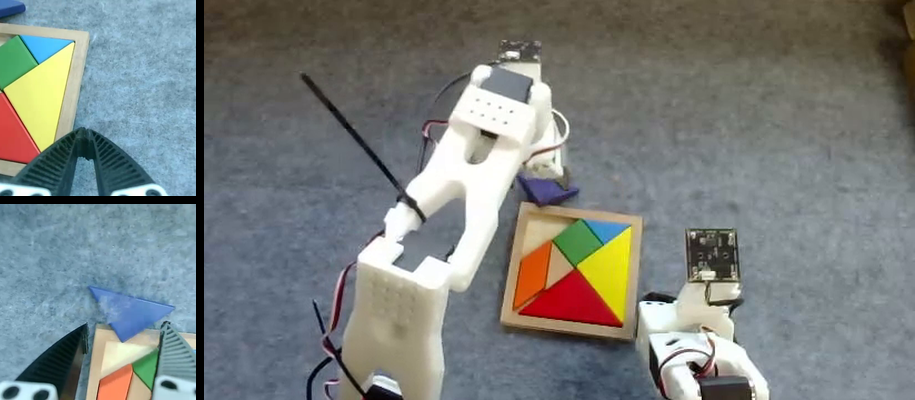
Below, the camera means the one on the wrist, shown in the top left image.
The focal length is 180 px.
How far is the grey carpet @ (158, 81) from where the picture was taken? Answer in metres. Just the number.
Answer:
0.145
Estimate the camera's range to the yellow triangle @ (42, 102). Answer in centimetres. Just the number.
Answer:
13.9
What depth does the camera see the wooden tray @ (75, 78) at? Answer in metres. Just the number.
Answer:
0.143
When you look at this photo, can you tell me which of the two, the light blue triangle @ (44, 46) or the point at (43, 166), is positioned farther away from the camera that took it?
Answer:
light blue triangle @ (44, 46)
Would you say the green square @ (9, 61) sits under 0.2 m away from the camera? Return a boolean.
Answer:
True
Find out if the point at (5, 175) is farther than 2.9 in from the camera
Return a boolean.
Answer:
True
